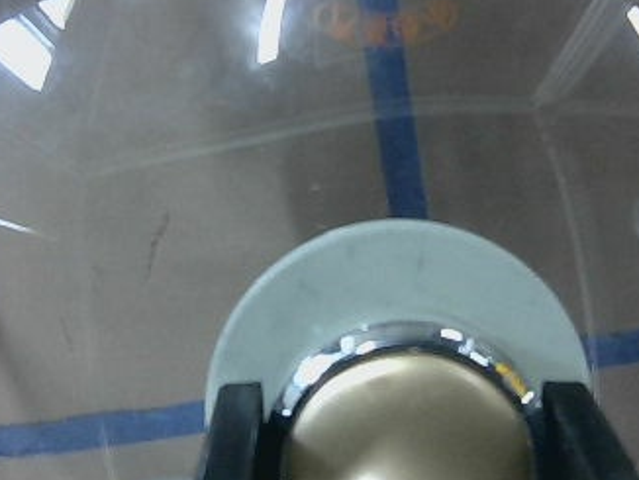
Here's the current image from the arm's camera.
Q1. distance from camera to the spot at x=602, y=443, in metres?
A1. 0.130 metres

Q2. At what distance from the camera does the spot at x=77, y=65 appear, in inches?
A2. 9.1 inches

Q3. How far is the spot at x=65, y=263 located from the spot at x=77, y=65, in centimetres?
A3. 5.8 centimetres

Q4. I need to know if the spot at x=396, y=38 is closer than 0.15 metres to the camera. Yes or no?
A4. No

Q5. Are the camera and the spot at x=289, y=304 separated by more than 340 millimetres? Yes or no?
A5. No

